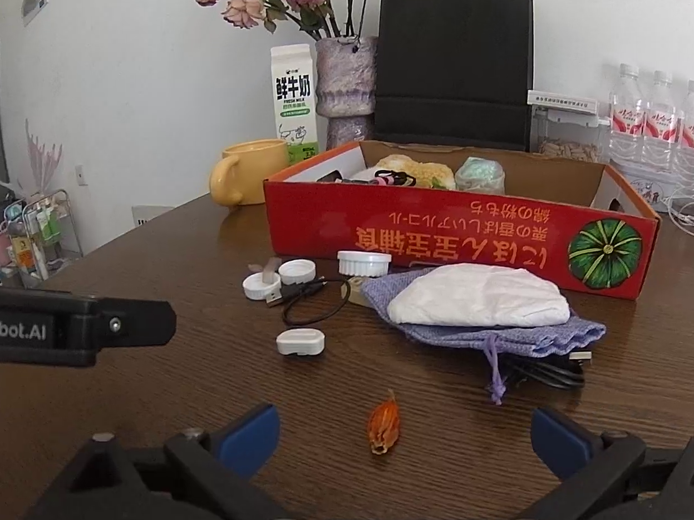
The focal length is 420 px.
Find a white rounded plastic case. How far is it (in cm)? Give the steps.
Pixel: (300, 343)
Opposite edges: (276, 342), (325, 342)
Size in the image = 325 - 276 = 49 px
Real size ≈ 2.9 cm
Depth = focal length * real size / size in the image = 420 * 2.9 / 49 = 24.9 cm
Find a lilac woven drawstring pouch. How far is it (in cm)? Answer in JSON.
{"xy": [540, 335], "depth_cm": 19.4}
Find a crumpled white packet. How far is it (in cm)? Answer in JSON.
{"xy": [478, 305], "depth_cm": 25.2}
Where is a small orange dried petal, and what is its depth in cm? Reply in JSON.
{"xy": [384, 430], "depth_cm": 18.3}
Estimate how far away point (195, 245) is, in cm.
40.1
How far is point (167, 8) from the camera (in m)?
0.753
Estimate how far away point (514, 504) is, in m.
0.157
